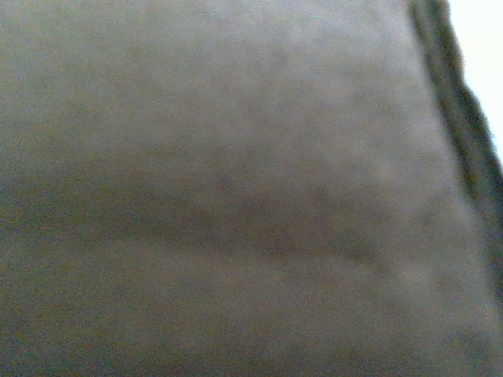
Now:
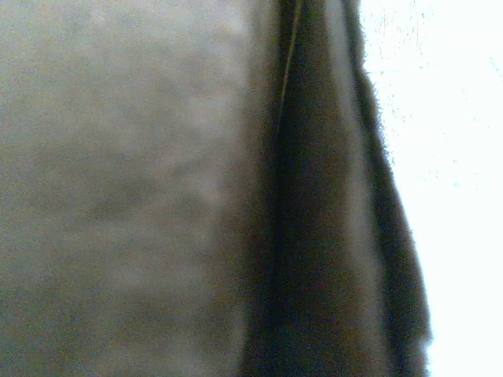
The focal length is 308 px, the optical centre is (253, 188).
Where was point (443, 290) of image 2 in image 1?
out of view
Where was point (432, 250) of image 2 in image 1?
out of view
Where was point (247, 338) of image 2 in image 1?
on the gripper
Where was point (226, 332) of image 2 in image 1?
on the gripper
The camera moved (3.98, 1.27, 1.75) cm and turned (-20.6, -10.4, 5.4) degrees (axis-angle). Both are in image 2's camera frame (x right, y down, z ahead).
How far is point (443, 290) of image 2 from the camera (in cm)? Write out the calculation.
In image 1: out of view, so can't triangulate
Depth ≈ 16.6 cm
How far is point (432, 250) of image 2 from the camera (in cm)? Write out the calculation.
In image 1: out of view, so can't triangulate
Depth ≈ 16.3 cm
